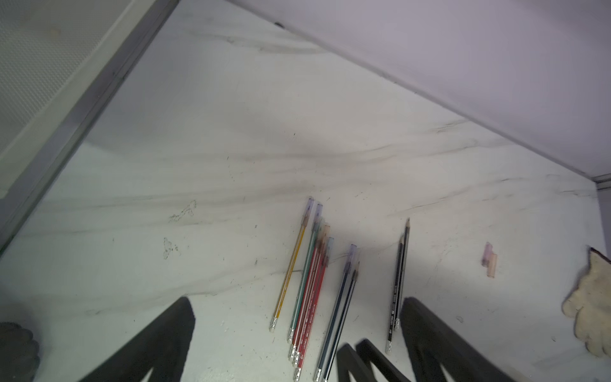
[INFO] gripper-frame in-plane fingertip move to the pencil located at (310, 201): 0.7 inches right, then 4.1 inches down
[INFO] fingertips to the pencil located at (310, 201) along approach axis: 10.6 inches
